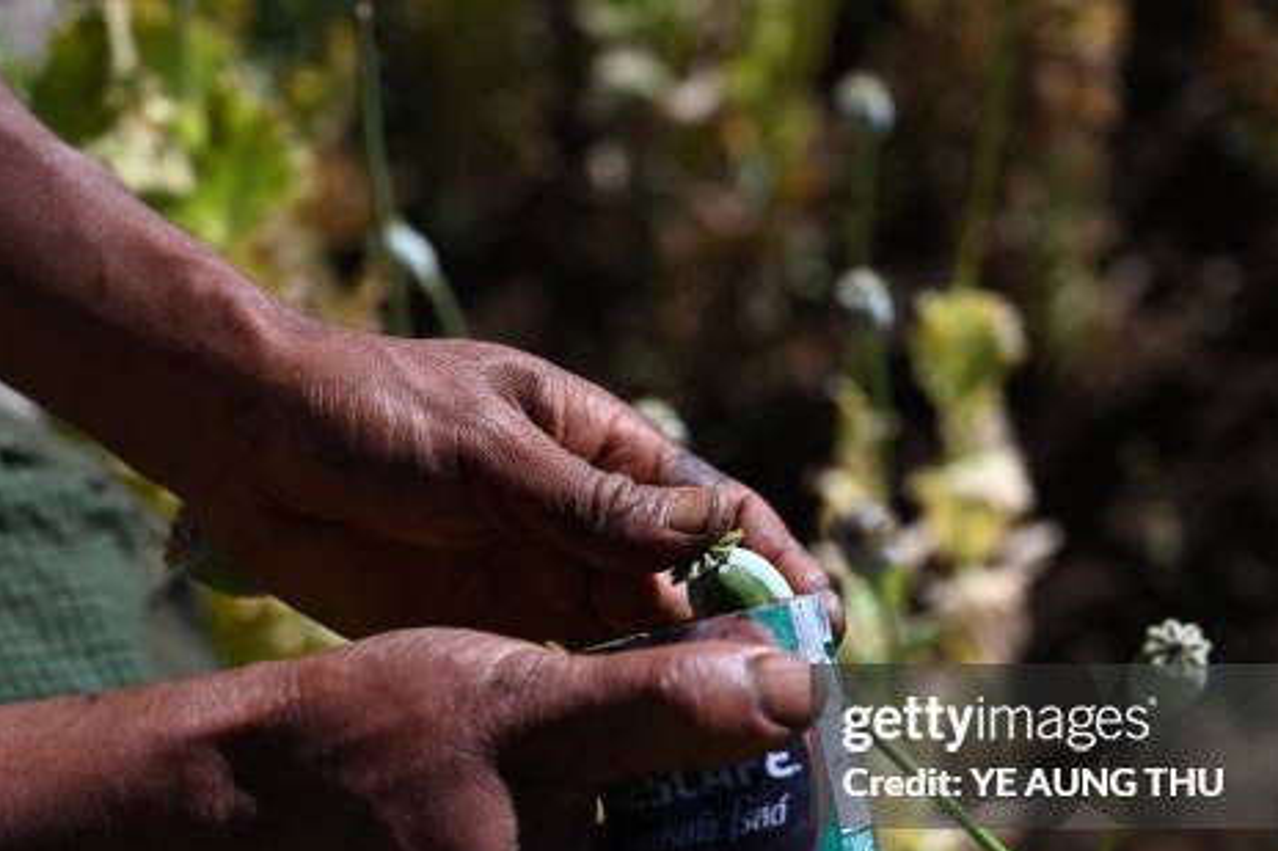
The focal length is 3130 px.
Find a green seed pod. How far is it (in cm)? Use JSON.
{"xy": [731, 579], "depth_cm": 75.6}
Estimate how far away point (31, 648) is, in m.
0.954
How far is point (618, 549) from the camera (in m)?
0.780
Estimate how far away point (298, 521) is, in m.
0.859
